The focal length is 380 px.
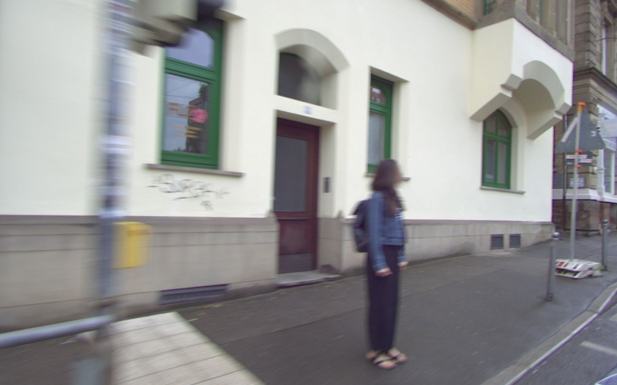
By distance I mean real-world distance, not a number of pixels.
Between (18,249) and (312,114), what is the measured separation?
12.8 ft

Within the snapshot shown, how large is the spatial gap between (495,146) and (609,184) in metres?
10.2

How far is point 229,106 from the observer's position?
4.83 m

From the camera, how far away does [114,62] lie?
1.64 metres

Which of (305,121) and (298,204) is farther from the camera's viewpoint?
(298,204)

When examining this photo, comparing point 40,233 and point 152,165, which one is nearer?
point 40,233

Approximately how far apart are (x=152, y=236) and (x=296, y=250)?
2.43 metres

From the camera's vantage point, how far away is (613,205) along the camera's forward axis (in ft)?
48.1

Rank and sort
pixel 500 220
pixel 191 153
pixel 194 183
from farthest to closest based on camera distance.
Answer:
pixel 500 220 > pixel 191 153 > pixel 194 183

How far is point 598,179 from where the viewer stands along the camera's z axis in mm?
13417

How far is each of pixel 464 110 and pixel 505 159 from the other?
3102mm

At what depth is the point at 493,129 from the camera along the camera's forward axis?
10.7m

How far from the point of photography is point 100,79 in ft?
12.5

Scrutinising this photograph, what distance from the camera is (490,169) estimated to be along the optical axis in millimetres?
10333

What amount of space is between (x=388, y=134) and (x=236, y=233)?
3714 mm

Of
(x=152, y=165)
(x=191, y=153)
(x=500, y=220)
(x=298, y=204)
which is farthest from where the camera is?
(x=500, y=220)

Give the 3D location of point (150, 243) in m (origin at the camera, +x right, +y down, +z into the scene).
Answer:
(-1.68, 0.52, 4.01)

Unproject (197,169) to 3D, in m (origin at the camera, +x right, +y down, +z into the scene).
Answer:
(-1.27, -0.26, 4.37)

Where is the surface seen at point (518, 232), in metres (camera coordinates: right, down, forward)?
(5.30, 0.98, 9.78)

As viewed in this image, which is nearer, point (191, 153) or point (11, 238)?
point (11, 238)

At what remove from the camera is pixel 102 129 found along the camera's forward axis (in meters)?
3.83

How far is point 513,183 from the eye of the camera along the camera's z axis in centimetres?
1019

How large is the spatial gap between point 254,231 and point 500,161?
301 inches
